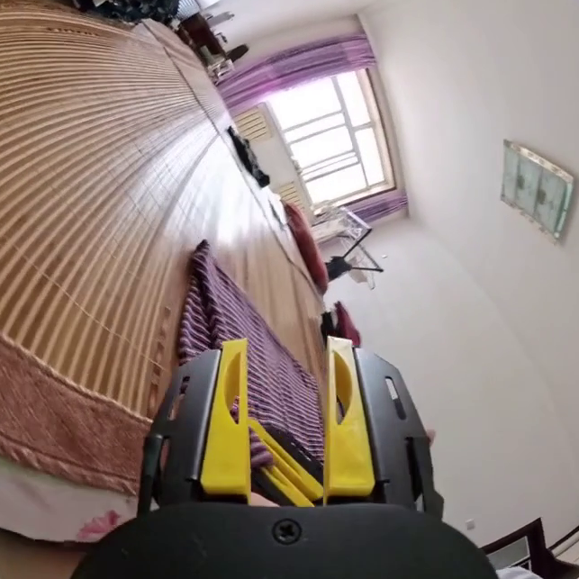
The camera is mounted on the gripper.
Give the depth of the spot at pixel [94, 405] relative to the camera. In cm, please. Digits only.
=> 13.9
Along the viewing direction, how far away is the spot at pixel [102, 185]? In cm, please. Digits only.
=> 24.2
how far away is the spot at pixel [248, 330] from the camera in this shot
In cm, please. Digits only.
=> 48.1
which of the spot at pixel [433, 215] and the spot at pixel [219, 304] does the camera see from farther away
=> spot at pixel [433, 215]
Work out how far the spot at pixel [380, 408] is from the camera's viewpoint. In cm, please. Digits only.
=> 7.7
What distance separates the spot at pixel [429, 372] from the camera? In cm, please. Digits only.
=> 264.1
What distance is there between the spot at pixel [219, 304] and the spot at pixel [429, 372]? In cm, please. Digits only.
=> 300.8
